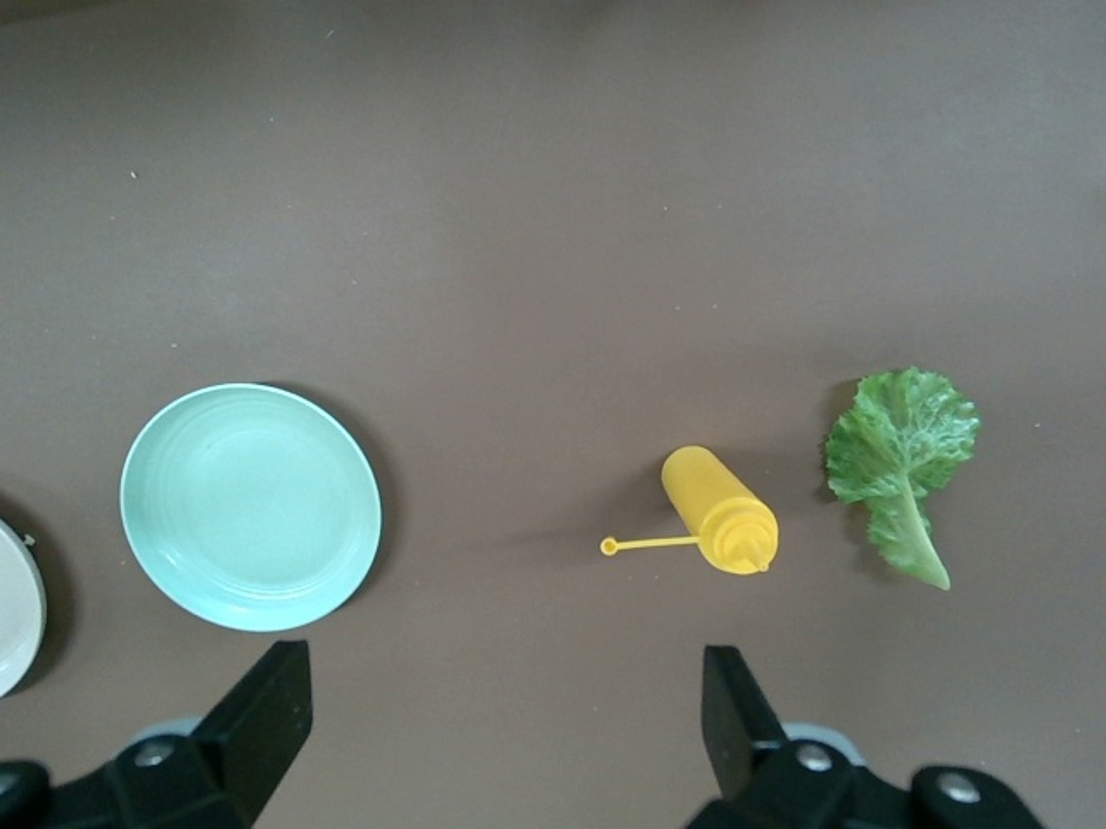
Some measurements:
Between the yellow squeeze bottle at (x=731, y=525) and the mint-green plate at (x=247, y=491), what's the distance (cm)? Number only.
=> 37.2
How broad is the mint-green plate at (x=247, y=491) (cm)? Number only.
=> 19.7
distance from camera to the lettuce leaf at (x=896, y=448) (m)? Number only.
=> 0.508
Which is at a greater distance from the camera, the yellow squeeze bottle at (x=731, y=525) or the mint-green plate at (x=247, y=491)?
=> mint-green plate
